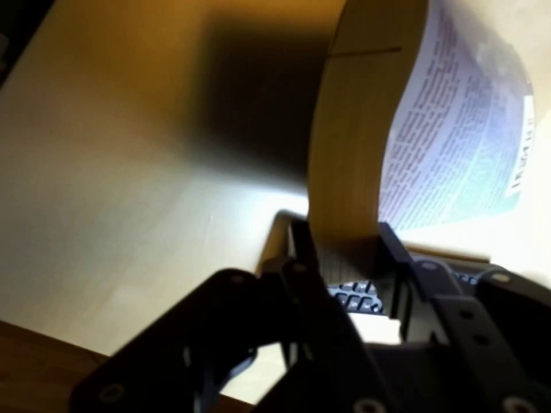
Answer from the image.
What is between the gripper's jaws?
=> A thick paperback book is between the gripper's jaws.
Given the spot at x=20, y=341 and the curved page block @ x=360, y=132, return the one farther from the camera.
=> The spot at x=20, y=341.
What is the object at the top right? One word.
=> Book
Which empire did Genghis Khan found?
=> The Mongol Empire
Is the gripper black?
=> Yes, the gripper is black.
